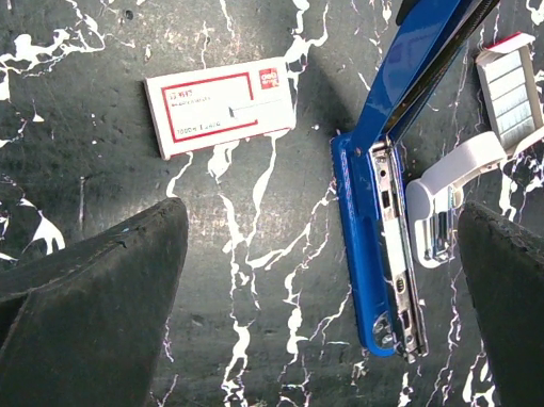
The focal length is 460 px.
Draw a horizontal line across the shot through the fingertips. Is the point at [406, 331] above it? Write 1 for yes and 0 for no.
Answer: 0.
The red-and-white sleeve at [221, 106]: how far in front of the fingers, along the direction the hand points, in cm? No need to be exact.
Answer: About 8 cm.
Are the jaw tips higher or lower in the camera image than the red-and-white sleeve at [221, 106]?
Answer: In the camera image, the jaw tips appear lower than the red-and-white sleeve at [221, 106].
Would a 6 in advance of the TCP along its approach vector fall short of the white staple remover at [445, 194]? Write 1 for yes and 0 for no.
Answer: 0
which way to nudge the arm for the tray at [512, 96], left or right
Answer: Right, no doubt.
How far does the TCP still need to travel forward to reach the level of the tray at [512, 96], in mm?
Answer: Estimated 161 mm.
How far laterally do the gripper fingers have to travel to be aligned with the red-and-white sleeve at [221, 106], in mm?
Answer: 50 mm to the left.
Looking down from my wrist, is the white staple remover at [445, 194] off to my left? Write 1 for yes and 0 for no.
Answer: 0
